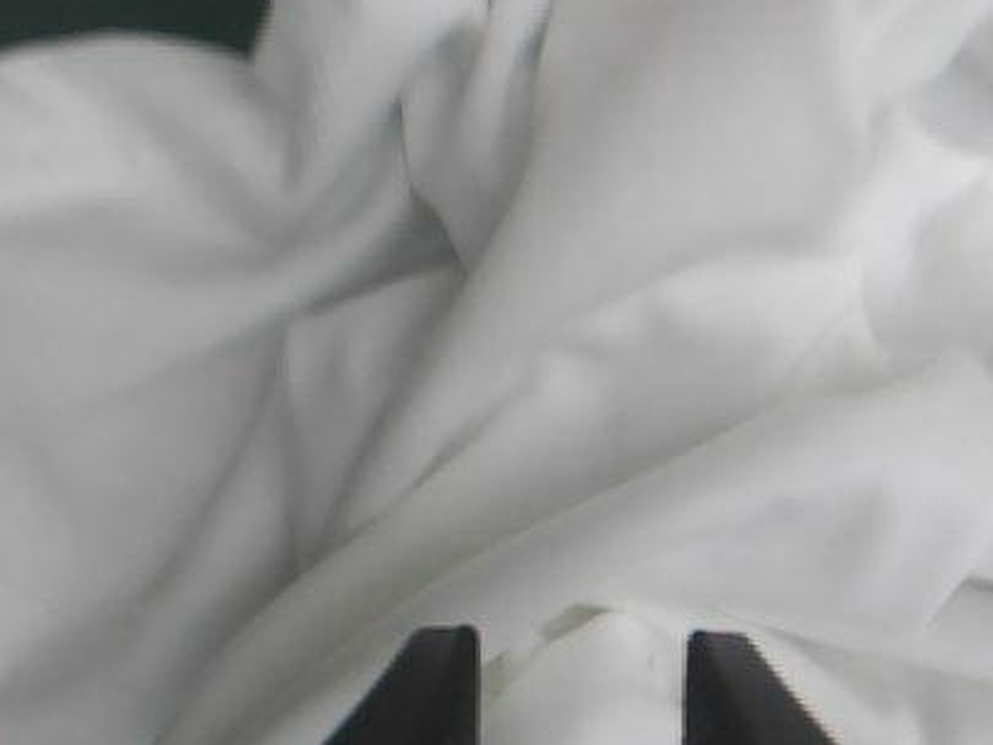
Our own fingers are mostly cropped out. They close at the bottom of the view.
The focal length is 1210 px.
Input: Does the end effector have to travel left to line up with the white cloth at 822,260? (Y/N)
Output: N.
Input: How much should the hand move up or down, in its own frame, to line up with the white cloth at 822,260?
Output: 3.3 cm up.
